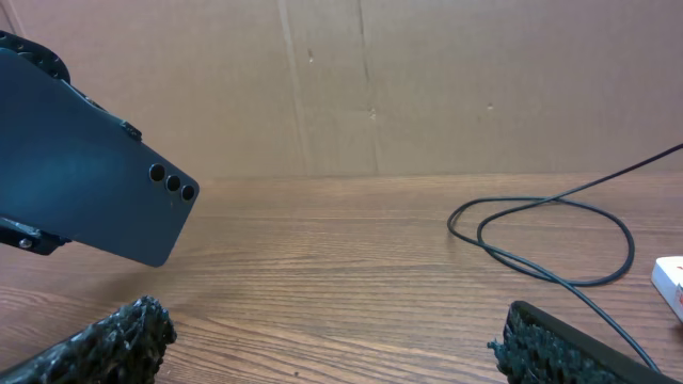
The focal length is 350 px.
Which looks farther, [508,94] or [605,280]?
[508,94]

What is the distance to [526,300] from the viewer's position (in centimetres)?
32.8

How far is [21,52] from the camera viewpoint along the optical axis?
28.6 centimetres

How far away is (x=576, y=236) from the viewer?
402 mm

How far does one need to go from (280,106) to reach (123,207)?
46.7cm

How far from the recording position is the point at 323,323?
1.125ft

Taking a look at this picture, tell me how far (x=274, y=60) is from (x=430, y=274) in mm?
470

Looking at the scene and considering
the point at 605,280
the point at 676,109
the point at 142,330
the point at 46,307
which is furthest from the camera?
the point at 676,109

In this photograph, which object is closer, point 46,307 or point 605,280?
point 605,280

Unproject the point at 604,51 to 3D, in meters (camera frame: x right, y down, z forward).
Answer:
(0.367, -0.192, 0.473)

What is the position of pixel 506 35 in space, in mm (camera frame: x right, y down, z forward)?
(245, -227, 502)

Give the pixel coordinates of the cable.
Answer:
[555,230]

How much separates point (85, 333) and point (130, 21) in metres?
0.82

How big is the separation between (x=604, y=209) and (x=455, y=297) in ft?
0.85

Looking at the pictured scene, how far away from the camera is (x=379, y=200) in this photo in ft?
1.86

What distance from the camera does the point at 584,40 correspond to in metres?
0.47

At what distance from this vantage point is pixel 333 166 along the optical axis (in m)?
0.68

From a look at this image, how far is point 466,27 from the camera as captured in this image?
1.688ft
